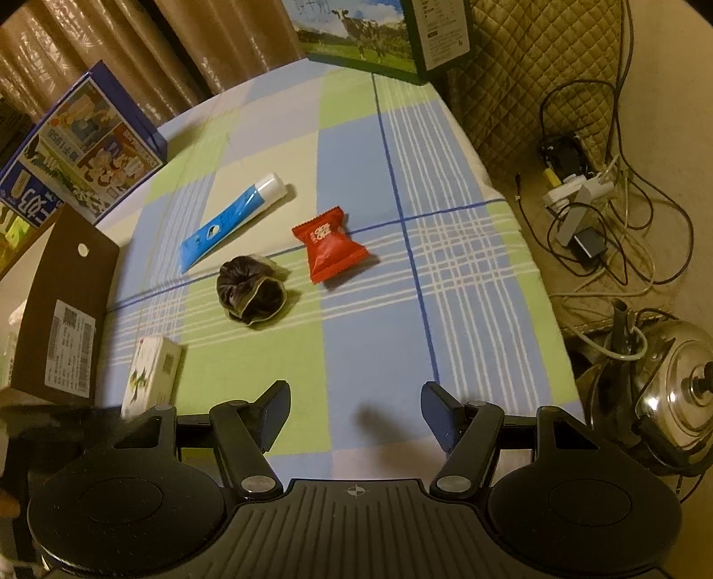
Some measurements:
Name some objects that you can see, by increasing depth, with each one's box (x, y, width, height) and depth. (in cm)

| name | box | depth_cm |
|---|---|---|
| dark brown scrunchie | [217, 255, 70, 70] | 24.7 |
| small white box | [121, 336, 61, 83] | 25.4 |
| red snack packet | [292, 207, 77, 77] | 25.6 |
| blue tube | [180, 185, 85, 88] | 33.2 |
| black power adapter | [567, 227, 39, 40] | 49.0 |
| white power strip | [543, 175, 44, 37] | 54.6 |

